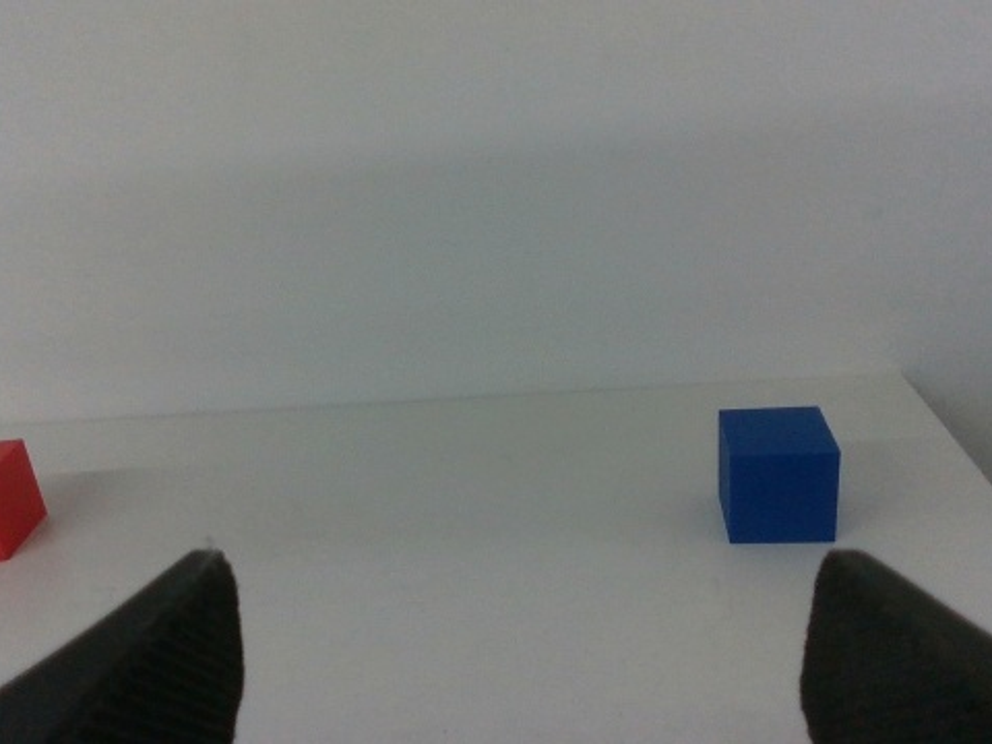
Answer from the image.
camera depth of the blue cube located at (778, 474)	17.6 in
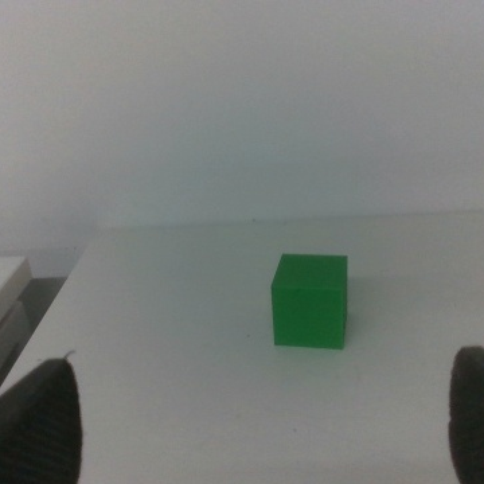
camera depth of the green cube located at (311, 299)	16.9 in
